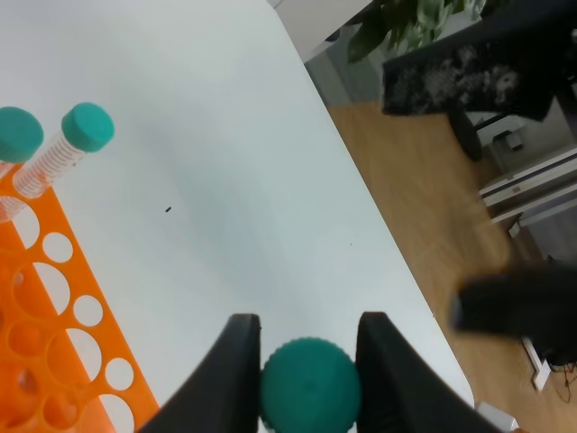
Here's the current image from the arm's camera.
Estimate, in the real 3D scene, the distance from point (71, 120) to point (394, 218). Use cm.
246.5 cm
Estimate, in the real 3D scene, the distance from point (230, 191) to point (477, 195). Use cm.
355.9 cm
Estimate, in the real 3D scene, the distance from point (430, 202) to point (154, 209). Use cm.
281.0 cm
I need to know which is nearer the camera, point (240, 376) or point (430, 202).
point (240, 376)
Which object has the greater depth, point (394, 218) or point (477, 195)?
point (477, 195)
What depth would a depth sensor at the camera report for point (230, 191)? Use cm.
47.5 cm
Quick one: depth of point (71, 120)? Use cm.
23.1 cm
